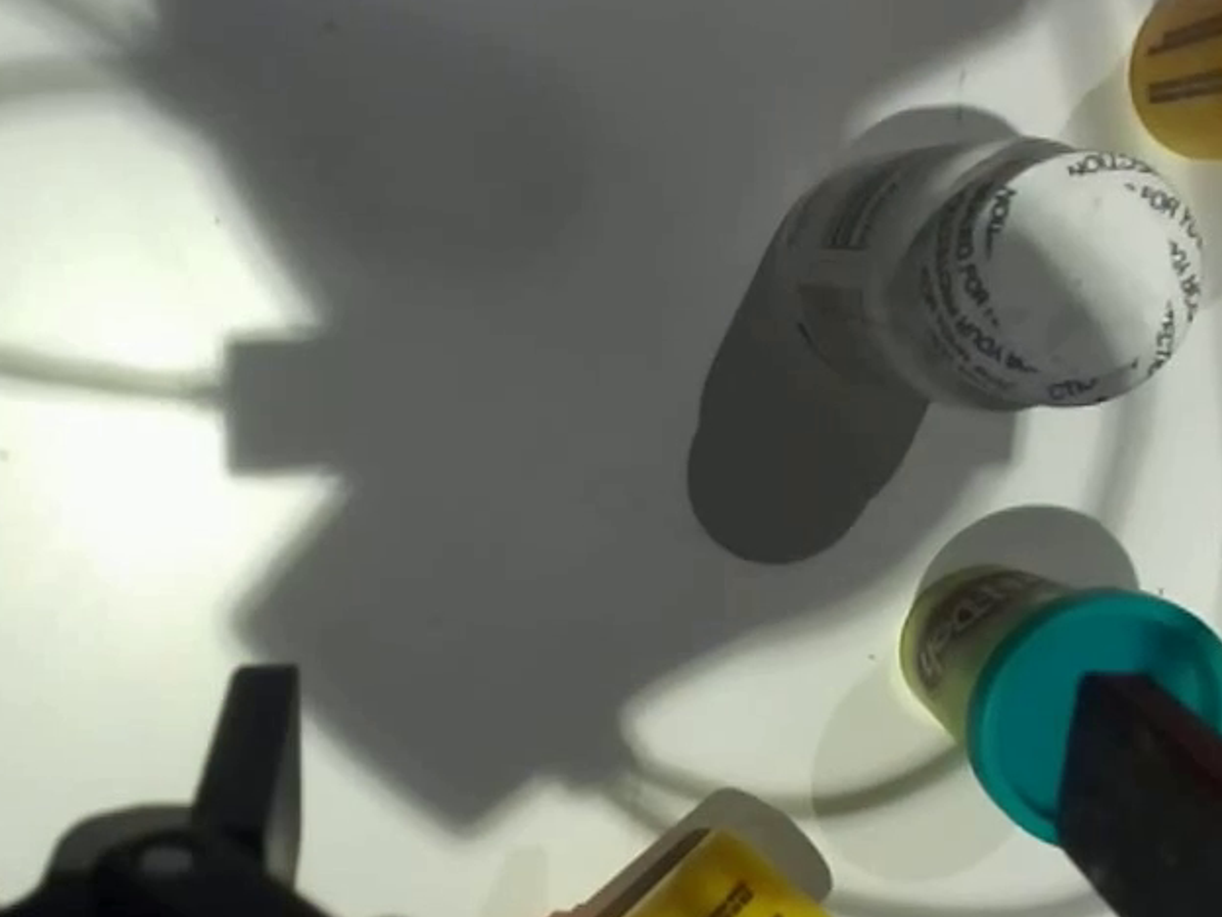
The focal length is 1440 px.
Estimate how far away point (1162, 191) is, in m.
0.223
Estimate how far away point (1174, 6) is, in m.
0.290
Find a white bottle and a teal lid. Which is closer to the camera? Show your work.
White bottle: at (989, 263), depth ≈ 22.2 cm
Teal lid: at (1111, 631), depth ≈ 26.9 cm
Compare the depths: 22.2 < 26.9
Closer: white bottle
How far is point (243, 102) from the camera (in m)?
0.292
